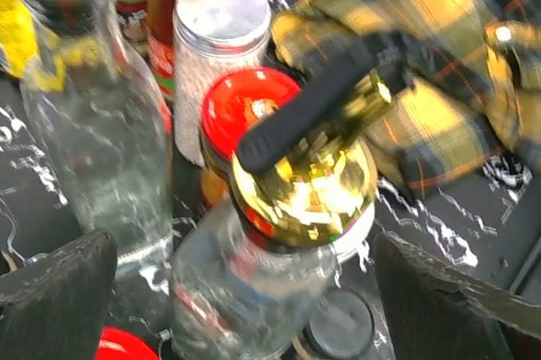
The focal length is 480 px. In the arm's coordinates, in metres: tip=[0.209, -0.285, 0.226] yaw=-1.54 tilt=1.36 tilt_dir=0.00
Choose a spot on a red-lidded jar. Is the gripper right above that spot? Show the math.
Red-lidded jar: at (248, 94)
Spot straight below the gripper: (248, 245)
Error right in the image ≈ 0.008 m
Error up in the image ≈ 0.121 m
Image right, in the arm's axes = (cos(yaw), sin(yaw)) = (cos(-1.54), sin(-1.54)) = (0.031, -1.000)
Image up, in the arm's axes = (-sin(yaw), cos(yaw)) = (1.000, 0.031)
Move = error right × image right + error up × image up = 0.008 × (0.031, -1.000) + 0.121 × (1.000, 0.031) = (0.121, -0.004) m
New position = tip + move = (0.209, -0.285) + (0.121, -0.004) = (0.330, -0.289) m
Length of the move = √(0.121² + (-0.004)²) = 0.121 m
Lined up (within 0.02 m)? 0.121 ≥ 0.02, so no
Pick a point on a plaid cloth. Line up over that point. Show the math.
Plaid cloth: at (511, 46)
Spot straight below the gripper: (248, 245)
Error right in the image ≈ 0.278 m
Error up in the image ≈ 0.286 m
Image right, in the arm's axes = (cos(yaw), sin(yaw)) = (cos(-1.54), sin(-1.54)) = (0.031, -1.000)
Image up, in the arm's axes = (-sin(yaw), cos(yaw)) = (1.000, 0.031)
Move = error right × image right + error up × image up = 0.278 × (0.031, -1.000) + 0.286 × (1.000, 0.031) = (0.295, -0.269) m
New position = tip + move = (0.209, -0.285) + (0.295, -0.269) = (0.504, -0.554) m
Length of the move = √(0.295² + (-0.269)²) = 0.399 m
Lined up to begin with (within 0.02 m)? 0.399 ≥ 0.02, so no
